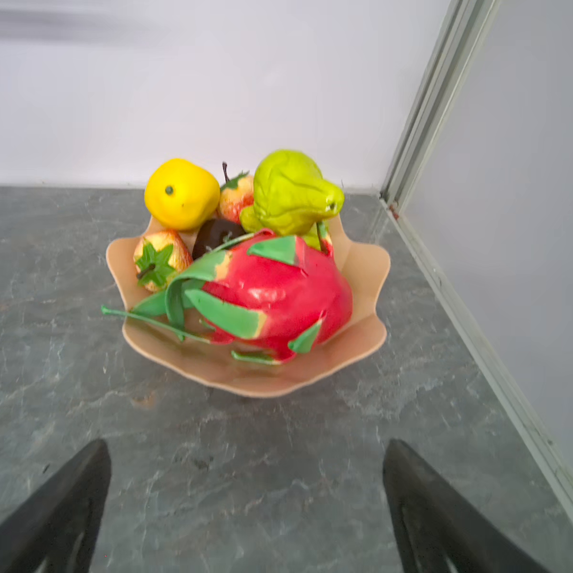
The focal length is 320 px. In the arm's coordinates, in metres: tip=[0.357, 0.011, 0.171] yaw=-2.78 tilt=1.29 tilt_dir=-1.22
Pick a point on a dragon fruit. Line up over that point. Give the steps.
Dragon fruit: pixel (278, 292)
Where the gripper would land: (232, 559)
Error right in the image ~ 0.028 m
Error up in the image ~ 0.125 m
Image right, in the arm's axes = (cos(yaw), sin(yaw)) = (cos(-2.78), sin(-2.78)) = (-0.935, -0.354)
Image up, in the arm's axes = (-sin(yaw), cos(yaw)) = (0.354, -0.935)
Move = error right * image right + error up * image up = 0.028 * (-0.935, -0.354) + 0.125 * (0.354, -0.935) = (0.018, -0.127) m
New position = tip + move = (0.357, 0.011) + (0.018, -0.127) = (0.375, -0.116) m
Length of the move = sqrt(0.018**2 + (-0.127)**2) = 0.128 m
Lined up before the move (within 0.02 m)? 0.128 >= 0.02, so no
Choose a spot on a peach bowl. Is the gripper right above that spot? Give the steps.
Peach bowl: pixel (367, 277)
Where the gripper would land: (232, 559)
Error right in the image ~ 0.121 m
Error up in the image ~ 0.182 m
Image right, in the arm's axes = (cos(yaw), sin(yaw)) = (cos(-2.78), sin(-2.78)) = (-0.935, -0.354)
Image up, in the arm's axes = (-sin(yaw), cos(yaw)) = (0.354, -0.935)
Move = error right * image right + error up * image up = 0.121 * (-0.935, -0.354) + 0.182 * (0.354, -0.935) = (-0.049, -0.213) m
New position = tip + move = (0.357, 0.011) + (-0.049, -0.213) = (0.308, -0.202) m
Length of the move = sqrt((-0.049)**2 + (-0.213)**2) = 0.219 m
Lined up (within 0.02 m)? 0.219 >= 0.02, so no
